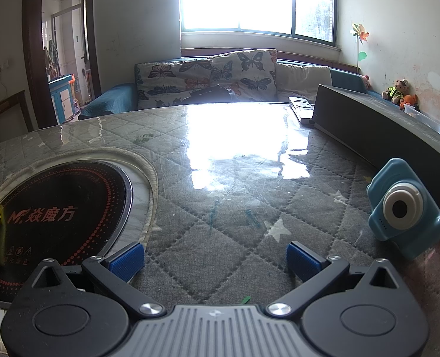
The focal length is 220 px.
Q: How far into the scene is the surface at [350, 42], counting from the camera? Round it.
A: 208 cm
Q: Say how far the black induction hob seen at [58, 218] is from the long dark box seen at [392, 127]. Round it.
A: 37 cm
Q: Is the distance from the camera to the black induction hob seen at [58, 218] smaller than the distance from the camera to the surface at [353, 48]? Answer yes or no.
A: Yes
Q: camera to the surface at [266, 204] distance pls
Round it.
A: 18 cm
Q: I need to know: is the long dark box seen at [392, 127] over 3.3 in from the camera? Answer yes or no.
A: Yes
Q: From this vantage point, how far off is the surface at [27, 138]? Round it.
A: 38 cm
